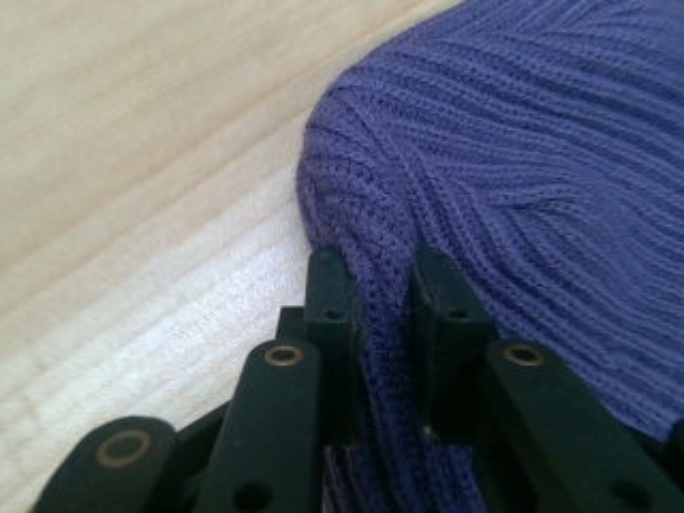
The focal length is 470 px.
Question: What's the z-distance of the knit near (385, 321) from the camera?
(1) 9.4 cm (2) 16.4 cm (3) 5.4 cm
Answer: (1)

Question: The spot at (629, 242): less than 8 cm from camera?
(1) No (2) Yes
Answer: (1)

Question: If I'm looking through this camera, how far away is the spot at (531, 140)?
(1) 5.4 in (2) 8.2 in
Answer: (1)

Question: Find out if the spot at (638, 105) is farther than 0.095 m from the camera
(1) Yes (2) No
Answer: (1)

